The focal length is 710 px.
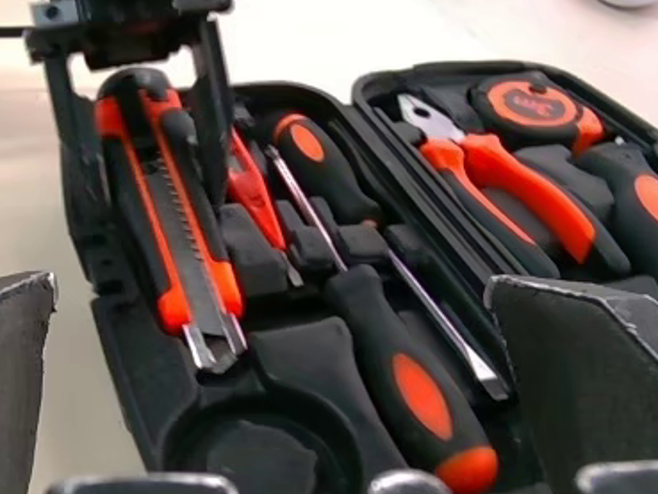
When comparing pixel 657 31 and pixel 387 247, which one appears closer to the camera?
pixel 387 247

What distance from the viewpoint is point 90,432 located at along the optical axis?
225mm

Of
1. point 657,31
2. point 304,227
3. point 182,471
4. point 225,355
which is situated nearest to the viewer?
point 182,471

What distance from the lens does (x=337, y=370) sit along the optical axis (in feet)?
0.762

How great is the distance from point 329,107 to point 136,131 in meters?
0.112

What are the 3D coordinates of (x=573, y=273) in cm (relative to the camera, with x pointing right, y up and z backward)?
(10.0, -1.1, -30.7)

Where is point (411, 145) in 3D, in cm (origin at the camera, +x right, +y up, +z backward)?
(3.7, 4.7, -33.8)

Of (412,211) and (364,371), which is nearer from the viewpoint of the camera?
(364,371)

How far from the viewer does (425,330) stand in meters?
0.268

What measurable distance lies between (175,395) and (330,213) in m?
0.122

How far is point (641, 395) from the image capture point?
73 millimetres

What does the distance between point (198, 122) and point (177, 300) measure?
8.3 cm

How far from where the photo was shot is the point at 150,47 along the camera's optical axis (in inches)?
11.15

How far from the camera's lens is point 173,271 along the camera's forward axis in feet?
0.807

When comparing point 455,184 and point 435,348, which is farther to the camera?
point 455,184

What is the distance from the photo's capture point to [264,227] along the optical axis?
0.936 ft

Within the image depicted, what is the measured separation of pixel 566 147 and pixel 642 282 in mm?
108

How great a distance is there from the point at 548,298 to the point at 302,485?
13.5cm

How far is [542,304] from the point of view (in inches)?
3.64

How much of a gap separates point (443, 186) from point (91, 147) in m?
0.150

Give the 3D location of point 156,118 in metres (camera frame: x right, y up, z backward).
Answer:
(-0.073, 0.055, -0.293)

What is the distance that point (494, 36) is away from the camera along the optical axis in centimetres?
55.1

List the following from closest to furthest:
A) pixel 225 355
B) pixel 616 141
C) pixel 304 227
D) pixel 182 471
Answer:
pixel 182 471 → pixel 225 355 → pixel 304 227 → pixel 616 141
